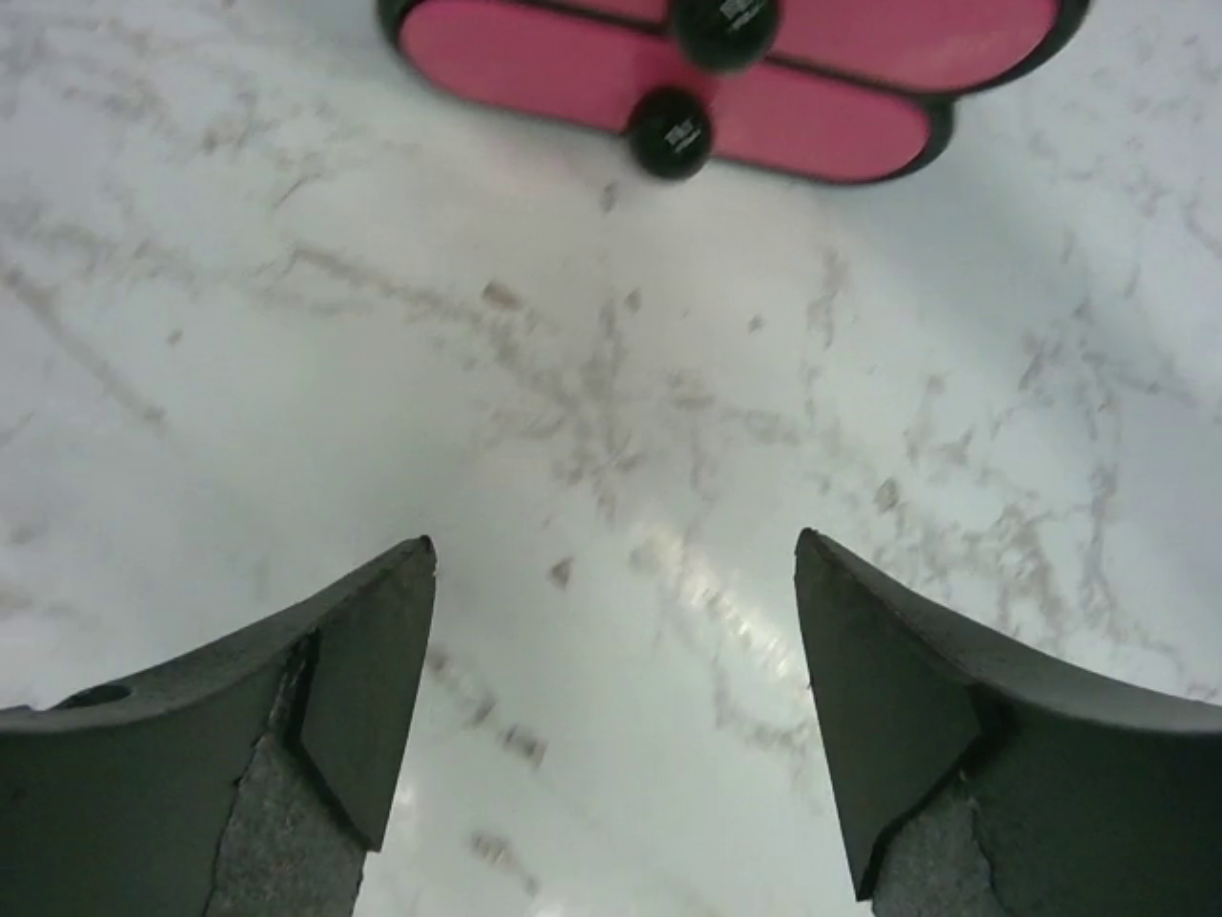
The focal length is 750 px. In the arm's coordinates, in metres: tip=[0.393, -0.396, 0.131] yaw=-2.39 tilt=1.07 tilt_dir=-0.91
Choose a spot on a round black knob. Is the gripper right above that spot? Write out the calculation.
Round black knob: pixel (669, 125)
Where the gripper would land: (564, 573)
Error right in the picture ≈ 0.028 m
Error up in the picture ≈ 0.142 m
Picture right, in the arm's axes = (cos(yaw), sin(yaw)) = (cos(-2.39), sin(-2.39)) = (-0.731, -0.683)
Picture up, in the arm's axes = (-sin(yaw), cos(yaw)) = (0.683, -0.731)
Move = error right * picture right + error up * picture up = 0.028 * (-0.731, -0.683) + 0.142 * (0.683, -0.731) = (0.077, -0.123) m
Goal = tip + move = (0.393, -0.396) + (0.077, -0.123) = (0.470, -0.519) m
Length of the move = sqrt(0.077^2 + (-0.123)^2) = 0.145 m
Lined up (within 0.02 m)? 0.145 >= 0.02, so no
